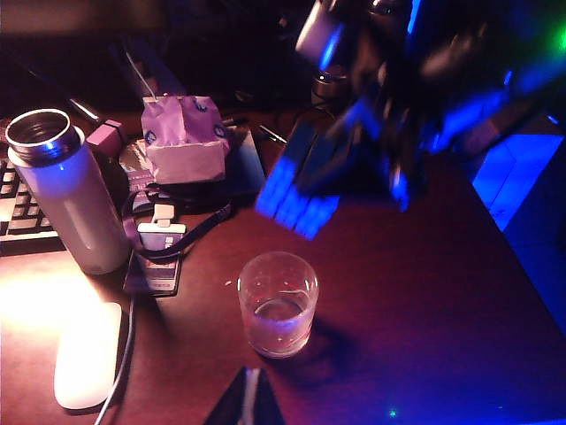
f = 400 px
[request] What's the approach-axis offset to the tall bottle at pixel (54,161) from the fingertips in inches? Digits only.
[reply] 10.8
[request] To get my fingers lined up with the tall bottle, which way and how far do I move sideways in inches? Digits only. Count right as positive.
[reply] -8.1
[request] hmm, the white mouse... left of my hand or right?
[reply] left
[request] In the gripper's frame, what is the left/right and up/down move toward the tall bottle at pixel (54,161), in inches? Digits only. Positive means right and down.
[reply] -8.1, 2.2
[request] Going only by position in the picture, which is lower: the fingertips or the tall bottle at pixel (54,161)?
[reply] the fingertips
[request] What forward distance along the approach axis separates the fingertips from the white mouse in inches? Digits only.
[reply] 8.5
